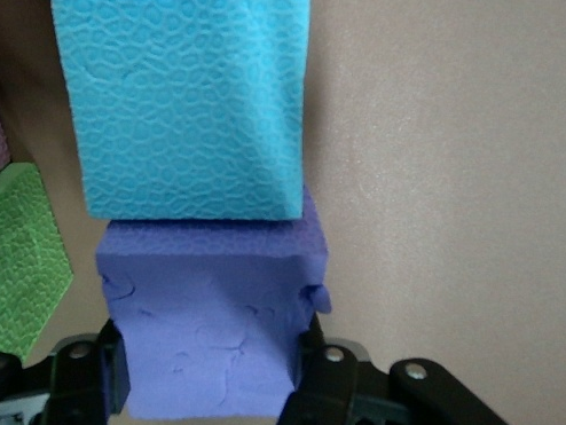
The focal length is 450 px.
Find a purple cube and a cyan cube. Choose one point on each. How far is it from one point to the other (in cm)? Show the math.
Purple cube: at (209, 316), depth: about 12.1 cm
Cyan cube: at (186, 99), depth: about 10.5 cm
Gap in the image plane: about 5.7 cm
Depth gap = 12.1 - 10.5 = 1.6 cm
Distance = sqrt(gap in the image plane^2 + depth gap^2) = sqrt(5.7^2 + 1.6^2) = 5.9 cm
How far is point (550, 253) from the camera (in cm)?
18.4
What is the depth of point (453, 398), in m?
0.097
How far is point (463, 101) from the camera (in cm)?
16.2
